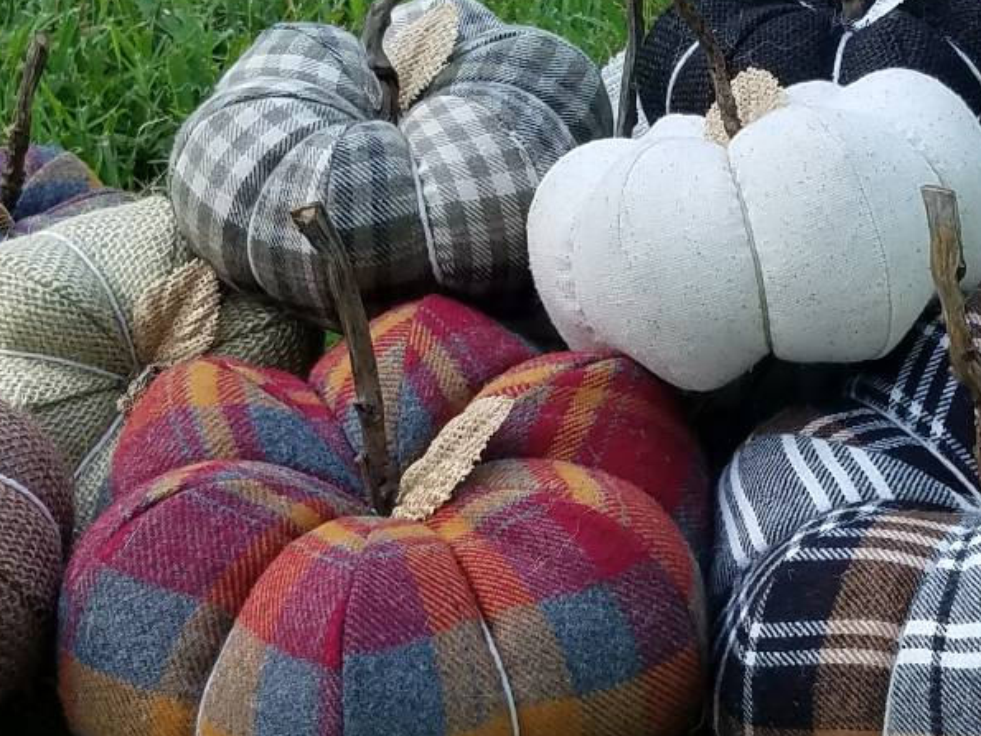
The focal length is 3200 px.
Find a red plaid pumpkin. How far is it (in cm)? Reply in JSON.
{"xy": [389, 603], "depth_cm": 75.0}
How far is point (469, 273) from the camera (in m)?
0.899
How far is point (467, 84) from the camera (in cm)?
93.2
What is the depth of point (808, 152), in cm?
83.2
